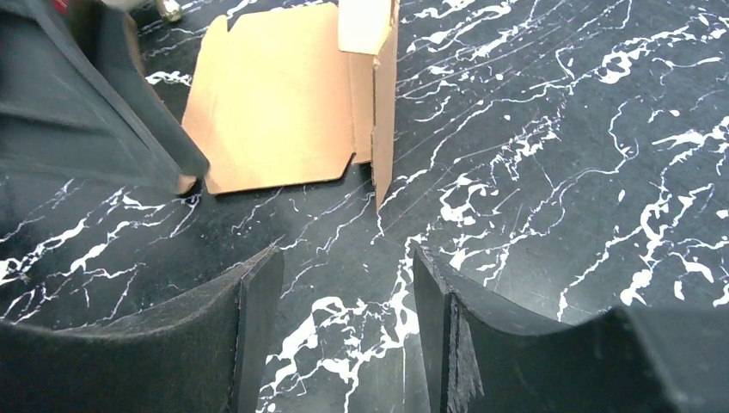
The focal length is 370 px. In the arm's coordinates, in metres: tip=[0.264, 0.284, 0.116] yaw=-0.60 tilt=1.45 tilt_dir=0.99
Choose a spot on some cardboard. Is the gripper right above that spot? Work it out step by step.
Cardboard: at (290, 116)
Going straight down, the gripper lands at: (373, 325)
Error right in the image ≈ -0.071 m
Error up in the image ≈ 0.187 m
Image right, in the arm's axes = (cos(yaw), sin(yaw)) = (cos(-0.60), sin(-0.60)) = (0.825, -0.565)
Image up, in the arm's axes = (-sin(yaw), cos(yaw)) = (0.565, 0.825)
Move = error right × image right + error up × image up = -0.071 × (0.825, -0.565) + 0.187 × (0.565, 0.825) = (0.047, 0.194) m
Goal = tip + move = (0.264, 0.284) + (0.047, 0.194) = (0.311, 0.478) m
Distance to move = √(0.047² + 0.194²) = 0.200 m
Lined up (within 0.02 m)? 0.200 ≥ 0.02, so no
